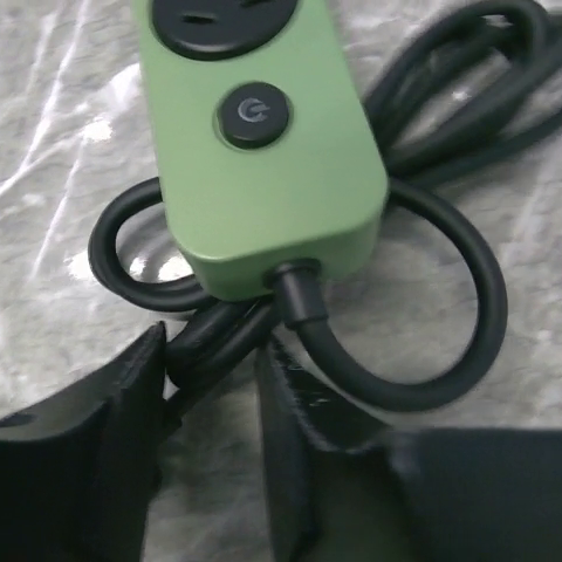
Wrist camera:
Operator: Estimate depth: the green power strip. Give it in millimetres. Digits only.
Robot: 103
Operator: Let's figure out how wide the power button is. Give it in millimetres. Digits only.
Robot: 17
